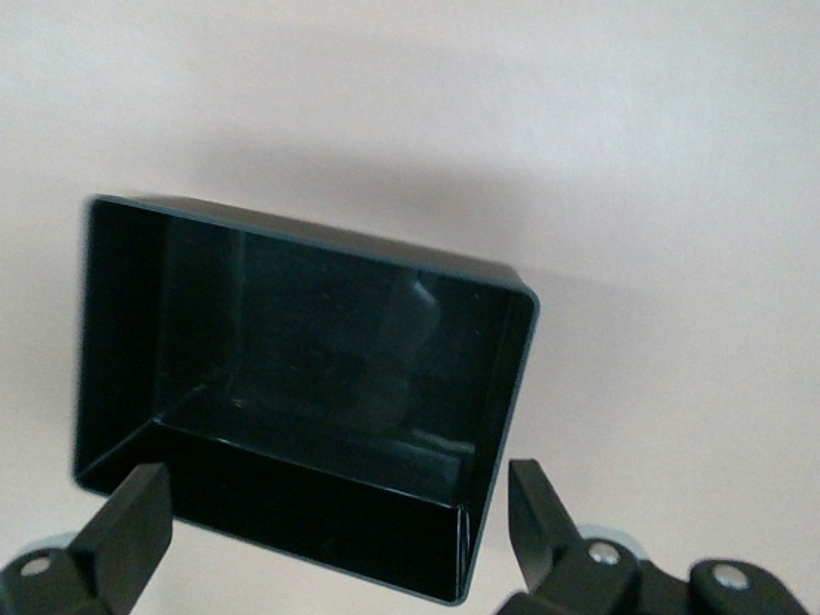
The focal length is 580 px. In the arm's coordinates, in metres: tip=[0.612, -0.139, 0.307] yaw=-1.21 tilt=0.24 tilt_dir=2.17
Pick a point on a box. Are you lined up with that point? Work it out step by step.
Box: at (317, 376)
Going straight down, the gripper lands at: (451, 268)
Error right in the picture: about -0.113 m
Error up in the picture: about -0.096 m
Picture right, in the arm's axes = (cos(yaw), sin(yaw)) = (cos(-1.21), sin(-1.21)) = (0.353, -0.936)
Picture up, in the arm's axes = (-sin(yaw), cos(yaw)) = (0.936, 0.353)
Move = error right * picture right + error up * picture up = -0.113 * (0.353, -0.936) + (-0.096) * (0.936, 0.353) = (-0.130, 0.072) m
Goal = tip + move = (0.612, -0.139) + (-0.130, 0.072) = (0.482, -0.067) m
Length of the move = sqrt((-0.130)^2 + 0.072^2) = 0.149 m
Lined up (within 0.02 m)? 0.149 >= 0.02, so no
